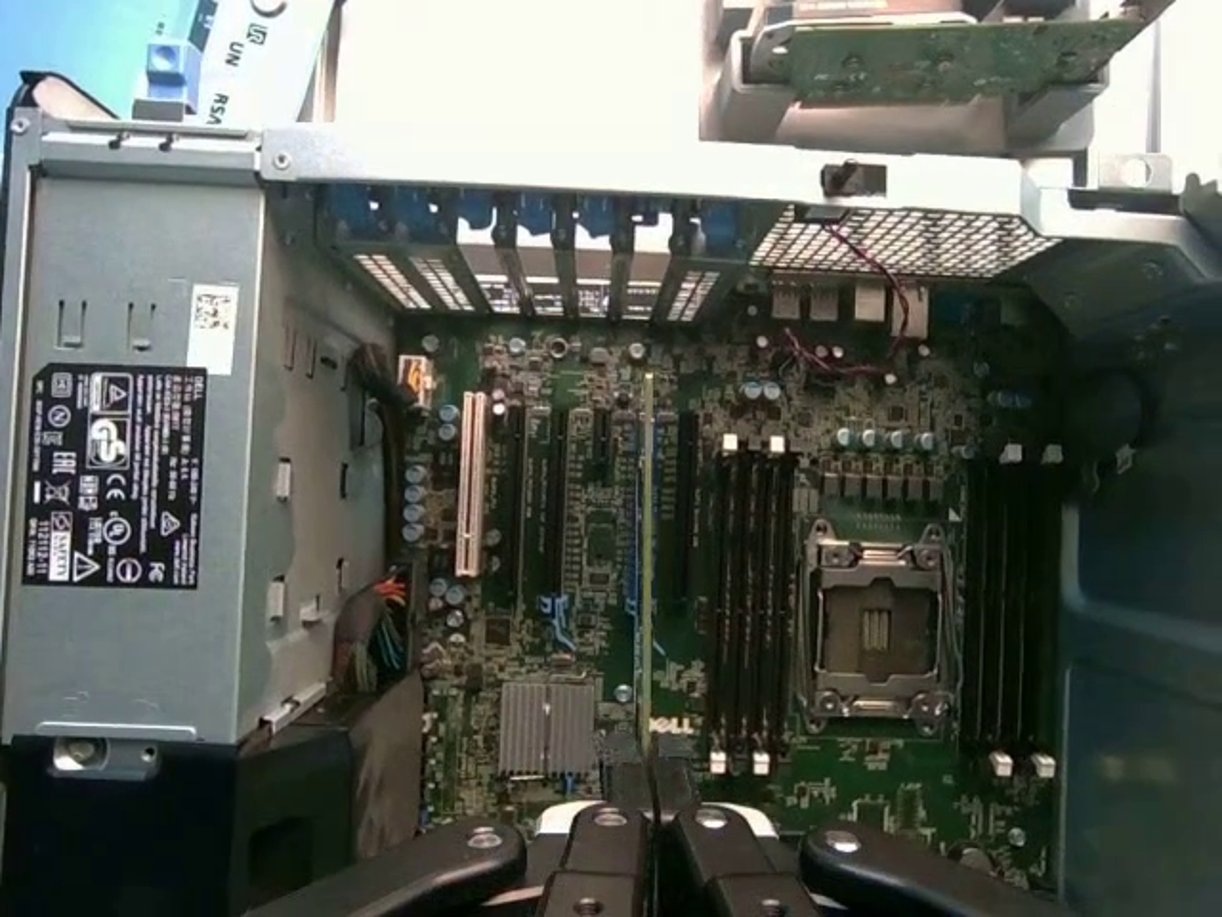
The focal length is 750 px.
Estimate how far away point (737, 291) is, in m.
0.365
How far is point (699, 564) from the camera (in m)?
0.365
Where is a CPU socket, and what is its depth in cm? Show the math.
Position in the image: (875, 600)
Endpoints: (872, 715), (878, 543)
Size in the image = √((878 − 872)² + (715 − 543)²) = 172 px
True size ≈ 8.3 cm
Depth = focal length × true size / size in the image = 750 × 8.3 / 172 = 36.2 cm
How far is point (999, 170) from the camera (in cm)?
22.1
